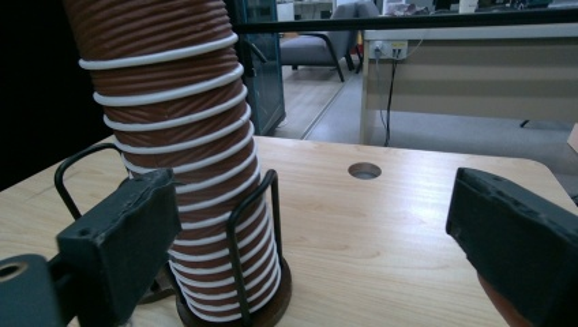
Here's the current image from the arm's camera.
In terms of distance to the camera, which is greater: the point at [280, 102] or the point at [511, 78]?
It's the point at [280, 102].
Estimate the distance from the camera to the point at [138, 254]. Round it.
The camera is 7 cm from the point at [138, 254].
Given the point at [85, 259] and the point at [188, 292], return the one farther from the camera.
the point at [188, 292]
